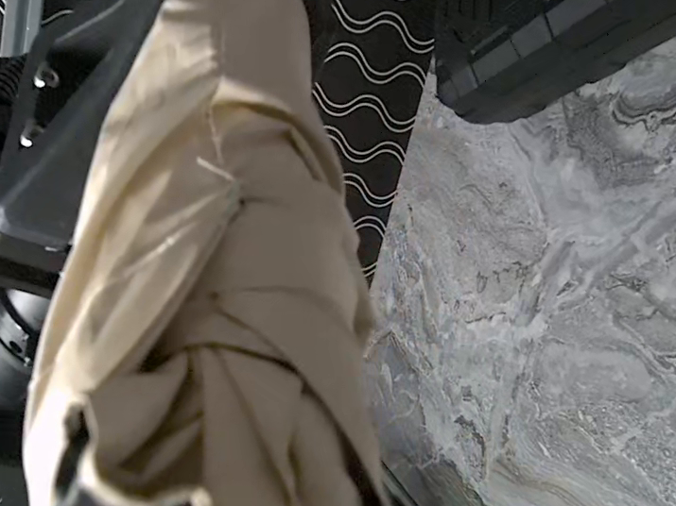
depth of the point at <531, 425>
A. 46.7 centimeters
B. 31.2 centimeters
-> A
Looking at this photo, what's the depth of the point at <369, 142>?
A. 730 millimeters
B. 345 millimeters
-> A
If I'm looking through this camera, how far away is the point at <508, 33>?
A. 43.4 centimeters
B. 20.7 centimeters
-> A
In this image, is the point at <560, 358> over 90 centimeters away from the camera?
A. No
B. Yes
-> A
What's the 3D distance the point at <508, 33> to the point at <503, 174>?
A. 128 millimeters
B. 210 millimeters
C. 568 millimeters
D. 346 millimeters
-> A
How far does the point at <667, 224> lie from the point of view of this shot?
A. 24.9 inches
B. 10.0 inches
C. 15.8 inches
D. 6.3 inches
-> C
